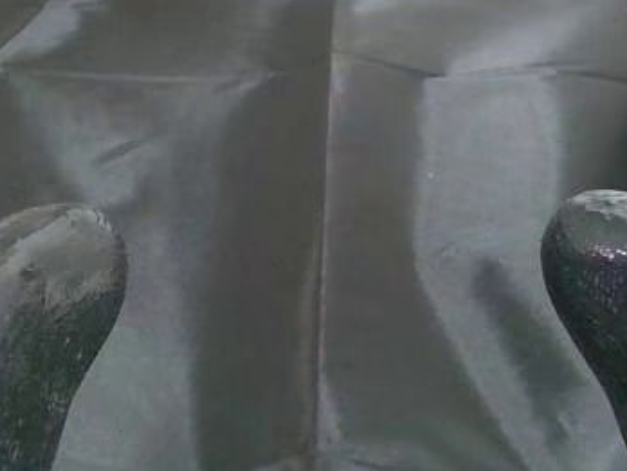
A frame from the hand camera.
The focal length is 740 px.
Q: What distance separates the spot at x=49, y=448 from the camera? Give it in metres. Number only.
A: 0.082
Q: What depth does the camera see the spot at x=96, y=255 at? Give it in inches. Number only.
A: 3.6
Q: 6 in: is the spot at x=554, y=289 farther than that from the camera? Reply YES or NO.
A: NO
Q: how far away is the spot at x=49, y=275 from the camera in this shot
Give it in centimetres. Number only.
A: 7.8
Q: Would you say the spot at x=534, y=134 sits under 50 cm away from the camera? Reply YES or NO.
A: YES
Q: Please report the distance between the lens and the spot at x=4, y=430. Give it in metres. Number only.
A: 0.068
